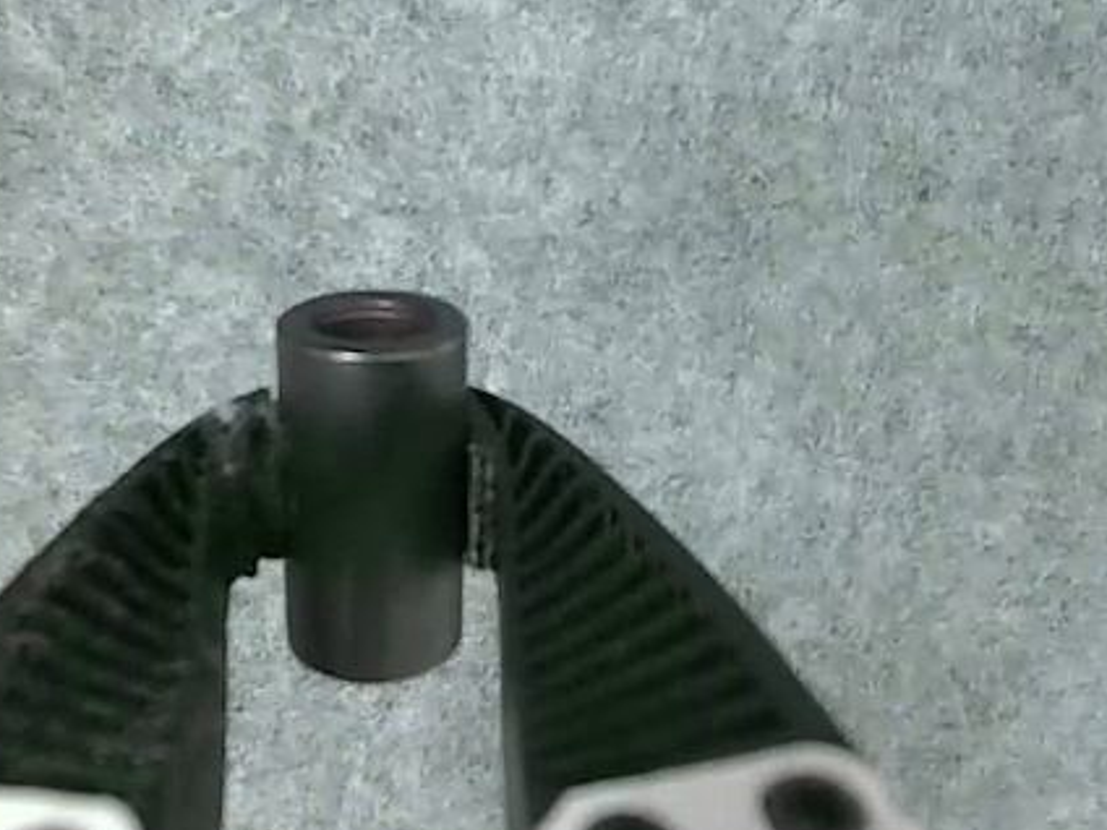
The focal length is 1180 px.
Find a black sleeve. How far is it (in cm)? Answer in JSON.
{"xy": [372, 489], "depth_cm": 12.4}
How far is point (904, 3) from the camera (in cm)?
21.7
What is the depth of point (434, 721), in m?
0.23
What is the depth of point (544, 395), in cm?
22.0
